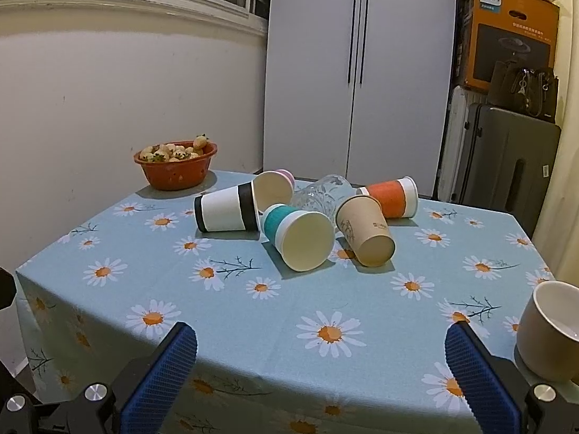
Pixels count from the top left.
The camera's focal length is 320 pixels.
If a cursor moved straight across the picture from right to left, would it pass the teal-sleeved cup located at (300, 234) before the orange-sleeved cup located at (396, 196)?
no
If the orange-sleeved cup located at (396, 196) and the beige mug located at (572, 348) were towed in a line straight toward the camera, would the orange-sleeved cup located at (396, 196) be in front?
no
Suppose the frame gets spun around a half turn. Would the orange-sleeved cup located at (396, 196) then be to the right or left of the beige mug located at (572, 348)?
right
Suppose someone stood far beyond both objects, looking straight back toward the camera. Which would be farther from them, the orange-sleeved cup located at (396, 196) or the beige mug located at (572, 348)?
the beige mug
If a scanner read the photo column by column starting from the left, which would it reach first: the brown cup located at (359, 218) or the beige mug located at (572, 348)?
the brown cup
